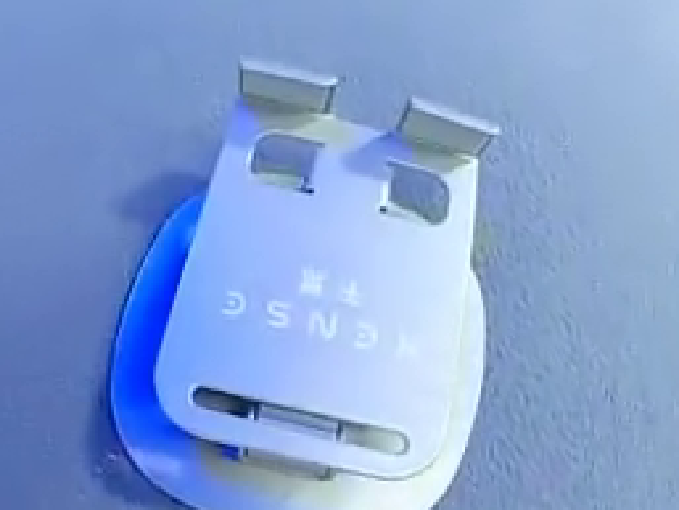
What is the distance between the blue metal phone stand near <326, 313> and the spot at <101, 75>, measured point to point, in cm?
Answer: roughly 10.0 cm
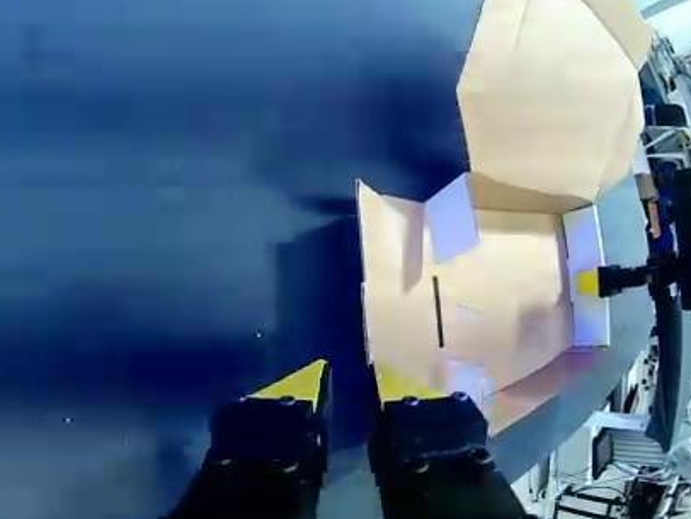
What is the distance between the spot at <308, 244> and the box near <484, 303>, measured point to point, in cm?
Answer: roughly 13.3 cm
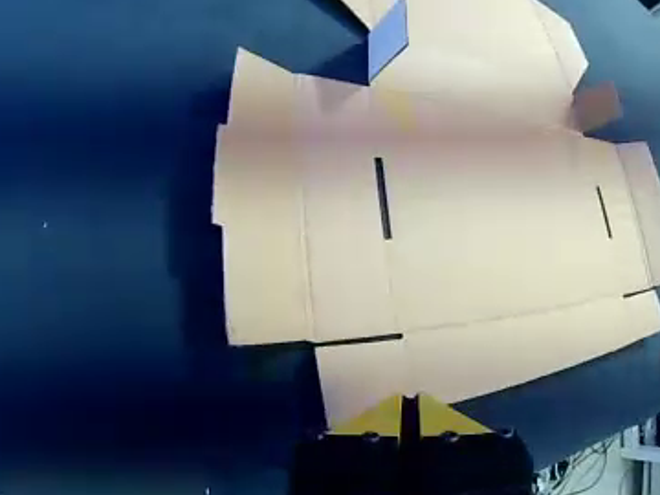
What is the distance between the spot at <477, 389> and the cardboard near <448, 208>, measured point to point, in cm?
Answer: roughly 9.8 cm
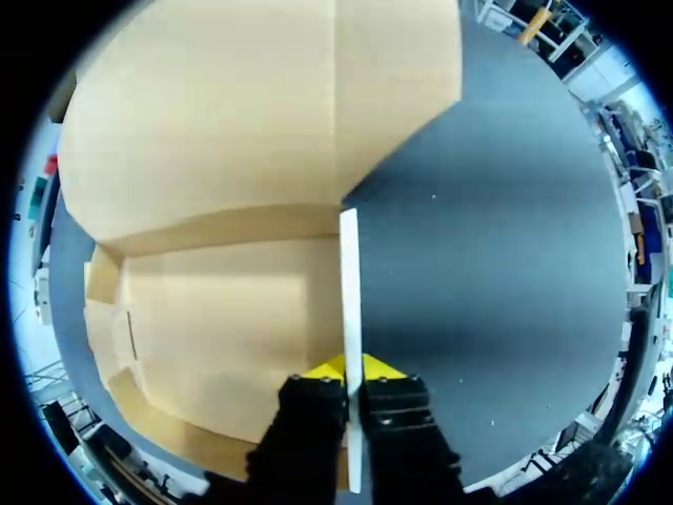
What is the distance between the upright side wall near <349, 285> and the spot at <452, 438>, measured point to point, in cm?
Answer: roughly 14.9 cm
